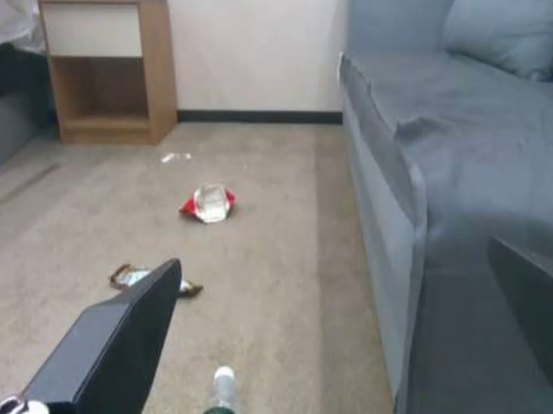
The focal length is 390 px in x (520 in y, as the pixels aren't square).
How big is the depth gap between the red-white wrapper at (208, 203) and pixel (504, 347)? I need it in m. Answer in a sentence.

The distance from the camera to the red-white wrapper at (208, 203) exceeds that to pixel (504, 347) by 0.728 metres.

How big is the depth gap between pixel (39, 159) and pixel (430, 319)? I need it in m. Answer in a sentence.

The distance from the camera to pixel (39, 159) exceeds that to pixel (430, 319) by 1.163 metres.

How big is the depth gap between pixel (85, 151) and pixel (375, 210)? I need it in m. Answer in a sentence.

The distance from the camera to pixel (85, 151) exceeds that to pixel (375, 210) by 1.014 metres.

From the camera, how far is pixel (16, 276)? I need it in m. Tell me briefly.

Pixel (16, 276) lies at roughly 0.913 metres from the camera.

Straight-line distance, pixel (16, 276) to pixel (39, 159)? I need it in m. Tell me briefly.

The Euclidean distance from pixel (16, 276) to pixel (39, 159) measures 0.759 metres.

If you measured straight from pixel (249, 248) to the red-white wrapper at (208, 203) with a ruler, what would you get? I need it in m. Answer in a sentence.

The estimated distance from the red-white wrapper at (208, 203) to pixel (249, 248) is 0.197 metres.

